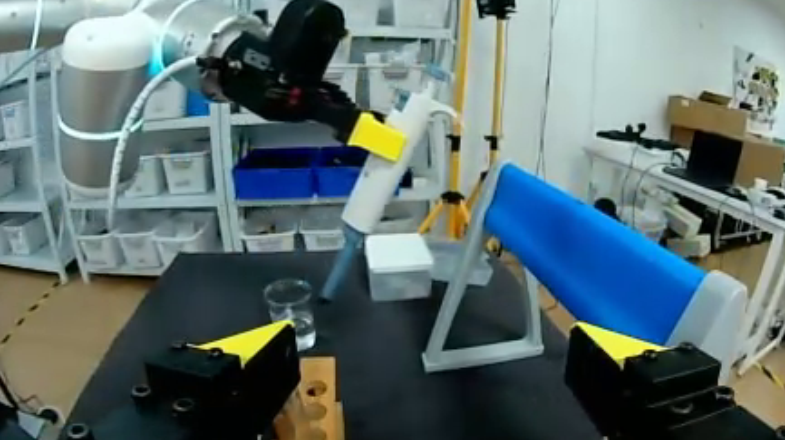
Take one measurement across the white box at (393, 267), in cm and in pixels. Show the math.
True span ~ 10.5 cm
Edge pixels: (368, 269), (433, 265)
Span in the image = sqrt((433 - 368)**2 + (269 - 265)**2) = 65 px
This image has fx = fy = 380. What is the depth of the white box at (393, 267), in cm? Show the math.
Distance from the camera = focal length * true span / span in the image = 380 * 10.5 / 65 = 61.4 cm
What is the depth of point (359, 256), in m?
0.76
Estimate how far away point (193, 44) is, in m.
0.28
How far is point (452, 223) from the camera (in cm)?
197.0
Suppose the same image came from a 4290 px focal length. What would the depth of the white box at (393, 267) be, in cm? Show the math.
Distance from the camera = focal length * true span / span in the image = 4290 * 10.5 / 65 = 693.0 cm
